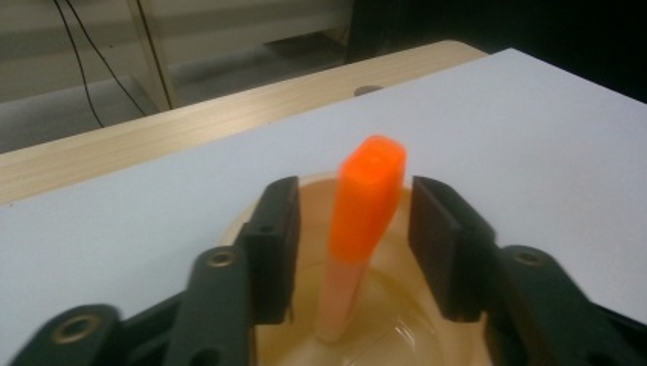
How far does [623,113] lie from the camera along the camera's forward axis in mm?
375

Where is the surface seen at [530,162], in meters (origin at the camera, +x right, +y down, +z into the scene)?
(0.189, -0.019, 0.301)

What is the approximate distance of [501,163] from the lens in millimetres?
296

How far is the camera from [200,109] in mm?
369

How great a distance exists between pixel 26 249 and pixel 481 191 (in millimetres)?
324

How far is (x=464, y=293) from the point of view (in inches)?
2.88

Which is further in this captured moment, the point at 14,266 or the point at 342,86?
the point at 342,86

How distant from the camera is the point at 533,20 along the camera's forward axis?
2.731 feet

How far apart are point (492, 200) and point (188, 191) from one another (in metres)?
0.237

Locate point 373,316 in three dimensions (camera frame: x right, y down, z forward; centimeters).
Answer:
(2.8, 7.5, 18.5)

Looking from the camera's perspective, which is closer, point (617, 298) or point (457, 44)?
point (617, 298)

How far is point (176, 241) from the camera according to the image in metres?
0.218

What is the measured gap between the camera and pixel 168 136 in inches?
13.04

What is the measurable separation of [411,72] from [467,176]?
9.20 inches

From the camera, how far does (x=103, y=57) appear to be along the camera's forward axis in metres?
1.136

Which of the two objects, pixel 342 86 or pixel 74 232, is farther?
pixel 342 86

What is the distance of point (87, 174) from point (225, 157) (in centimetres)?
12.4
